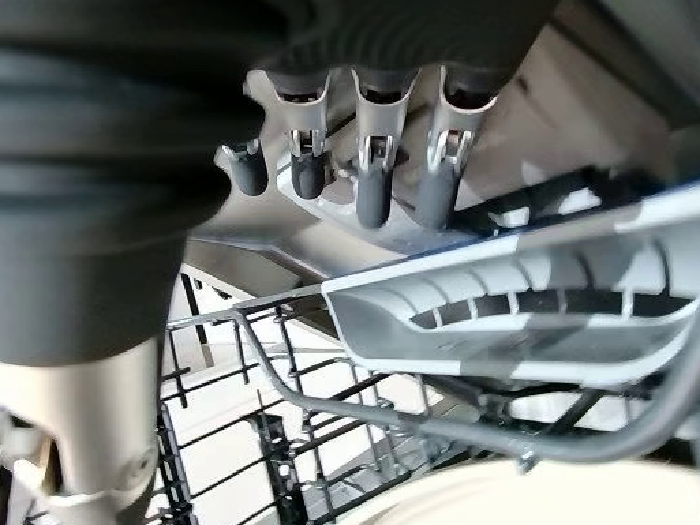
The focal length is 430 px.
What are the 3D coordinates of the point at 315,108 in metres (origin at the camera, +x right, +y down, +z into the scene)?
(-0.012, -0.051, 0.149)

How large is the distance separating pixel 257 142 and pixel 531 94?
0.355ft

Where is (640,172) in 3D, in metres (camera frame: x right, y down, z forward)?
(0.115, -0.035, 0.186)

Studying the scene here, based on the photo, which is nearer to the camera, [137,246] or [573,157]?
[137,246]

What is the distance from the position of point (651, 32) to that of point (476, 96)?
0.237ft

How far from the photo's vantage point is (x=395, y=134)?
0.520 feet

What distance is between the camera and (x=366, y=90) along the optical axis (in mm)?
143

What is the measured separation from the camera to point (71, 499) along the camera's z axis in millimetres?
79

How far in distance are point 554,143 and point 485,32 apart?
0.424 ft

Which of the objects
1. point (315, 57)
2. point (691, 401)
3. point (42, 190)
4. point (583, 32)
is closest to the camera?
point (42, 190)

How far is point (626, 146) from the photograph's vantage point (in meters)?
0.18

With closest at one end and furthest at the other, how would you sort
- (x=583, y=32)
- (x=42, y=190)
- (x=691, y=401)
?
(x=42, y=190), (x=691, y=401), (x=583, y=32)

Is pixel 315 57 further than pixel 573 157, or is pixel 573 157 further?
pixel 573 157

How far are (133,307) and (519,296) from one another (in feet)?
0.54

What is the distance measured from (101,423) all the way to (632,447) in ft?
0.44

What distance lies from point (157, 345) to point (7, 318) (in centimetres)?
2.4

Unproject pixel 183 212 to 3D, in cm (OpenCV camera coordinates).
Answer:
(-2.3, -0.7, 5.9)

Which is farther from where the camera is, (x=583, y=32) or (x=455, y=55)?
(x=583, y=32)

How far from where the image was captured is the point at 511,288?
0.19 m

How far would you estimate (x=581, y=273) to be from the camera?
0.17 meters

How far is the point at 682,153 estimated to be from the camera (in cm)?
17.3

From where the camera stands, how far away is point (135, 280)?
0.201 feet

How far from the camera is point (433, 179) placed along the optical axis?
16.0 centimetres
